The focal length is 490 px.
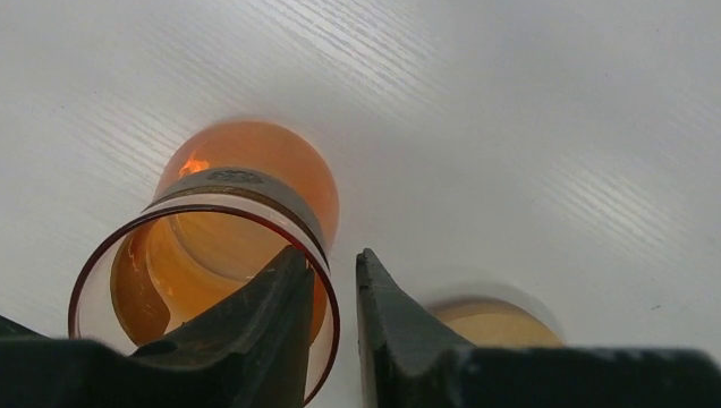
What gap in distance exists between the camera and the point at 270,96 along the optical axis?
0.797ft

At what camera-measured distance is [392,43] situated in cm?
24.3

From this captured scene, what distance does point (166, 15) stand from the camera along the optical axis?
0.227 m

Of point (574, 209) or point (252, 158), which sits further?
point (574, 209)

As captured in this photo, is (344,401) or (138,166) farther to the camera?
(344,401)

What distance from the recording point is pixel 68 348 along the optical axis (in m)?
0.034

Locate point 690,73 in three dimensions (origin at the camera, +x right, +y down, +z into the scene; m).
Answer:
(0.177, -0.070, 0.266)

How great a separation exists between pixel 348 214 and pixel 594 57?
0.152 metres

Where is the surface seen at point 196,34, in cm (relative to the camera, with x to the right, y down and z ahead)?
(-7.8, -8.1, 23.1)

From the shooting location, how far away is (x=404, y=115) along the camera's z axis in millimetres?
253

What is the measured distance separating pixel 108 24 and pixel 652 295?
0.334 meters

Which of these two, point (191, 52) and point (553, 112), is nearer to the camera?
point (191, 52)

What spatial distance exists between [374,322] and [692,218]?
0.277 meters

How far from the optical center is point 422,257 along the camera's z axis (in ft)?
0.904

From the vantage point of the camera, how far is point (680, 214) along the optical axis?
11.33 inches

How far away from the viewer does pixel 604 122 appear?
10.53 inches

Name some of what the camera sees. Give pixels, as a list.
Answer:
- orange glass carafe [201, 262]

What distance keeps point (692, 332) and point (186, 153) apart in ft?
1.050
